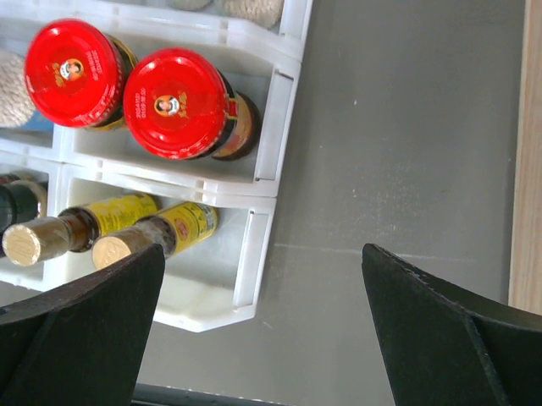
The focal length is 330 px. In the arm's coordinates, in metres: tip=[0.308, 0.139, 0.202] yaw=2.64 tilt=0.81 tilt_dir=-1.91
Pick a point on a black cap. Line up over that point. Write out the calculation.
Black cap: pixel (18, 199)
Where the gripper would land: (295, 212)
Error right in the picture ≈ -0.216 m
Error up in the picture ≈ 0.016 m
Picture right, in the arm's axes = (cos(yaw), sin(yaw)) = (cos(2.64), sin(2.64)) = (-0.877, 0.481)
Picture up, in the arm's axes = (-sin(yaw), cos(yaw)) = (-0.481, -0.877)
Move = error right · picture right + error up · picture up = -0.216 · (-0.877, 0.481) + 0.016 · (-0.481, -0.877) = (0.182, -0.118) m
New position = tip + move = (0.308, 0.139) + (0.182, -0.118) = (0.490, 0.021) m
Distance to move = √(0.182² + (-0.118)²) = 0.217 m
Lined up to begin with (within 0.02 m)? 0.217 ≥ 0.02, so no
